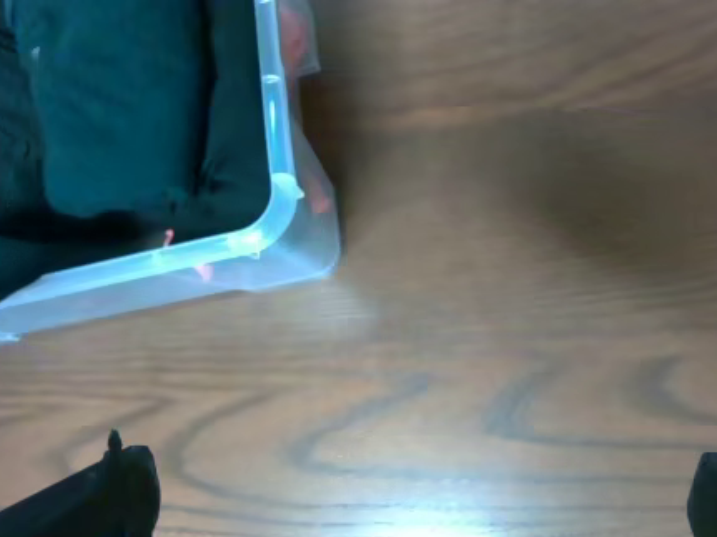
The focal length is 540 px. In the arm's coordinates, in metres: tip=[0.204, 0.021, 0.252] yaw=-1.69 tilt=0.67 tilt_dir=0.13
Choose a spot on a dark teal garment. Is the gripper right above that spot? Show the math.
Dark teal garment: pixel (115, 110)
Where the gripper would land: (502, 440)
Gap right in the image ≈ -0.179 m
Gap up in the image ≈ 0.163 m
Image right, in the arm's axes = (cos(yaw), sin(yaw)) = (cos(-1.69), sin(-1.69)) = (-0.119, -0.993)
Image up, in the arm's axes = (-sin(yaw), cos(yaw)) = (0.993, -0.119)
Move = gap right * image right + gap up * image up = -0.179 * (-0.119, -0.993) + 0.163 * (0.993, -0.119) = (0.183, 0.158) m
Goal = tip + move = (0.204, 0.021) + (0.183, 0.158) = (0.387, 0.179) m
Distance to move = sqrt(0.183^2 + 0.158^2) = 0.242 m
Lined up (within 0.02 m)? 0.242 >= 0.02, so no
